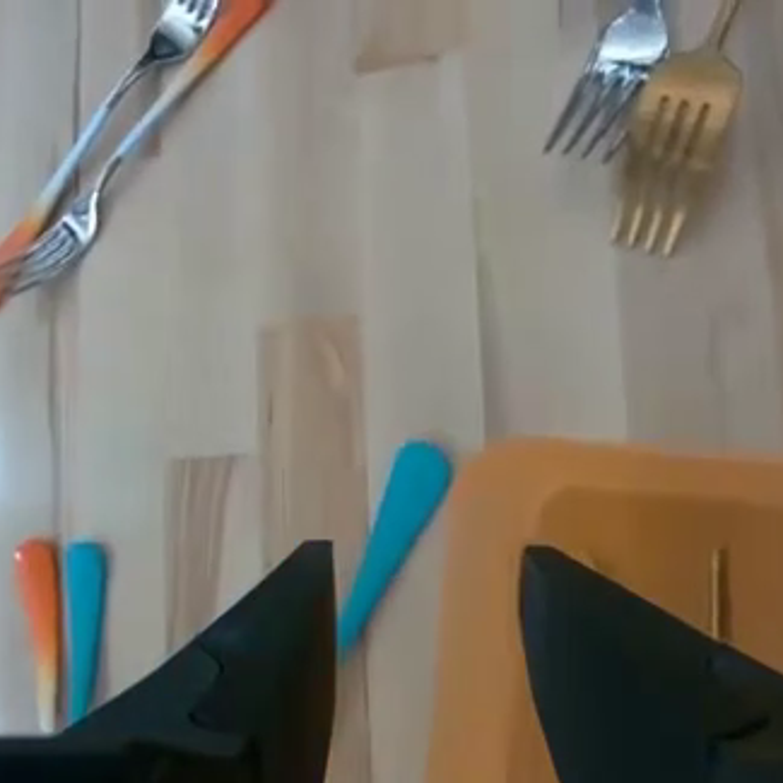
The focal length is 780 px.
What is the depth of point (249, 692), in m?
0.07
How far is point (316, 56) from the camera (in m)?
0.30
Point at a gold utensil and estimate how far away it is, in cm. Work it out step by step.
Position in the image: (685, 107)
Edges: (633, 109), (726, 137)
Apparent size = sqrt((726 - 633)^2 + (137 - 109)^2) = 97 px
True size ≈ 2.8 cm
Depth = focal length * true size / apparent size = 780 * 2.8 / 97 = 22.5 cm
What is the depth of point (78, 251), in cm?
33.6
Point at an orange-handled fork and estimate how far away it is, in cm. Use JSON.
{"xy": [189, 34], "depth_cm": 32.5}
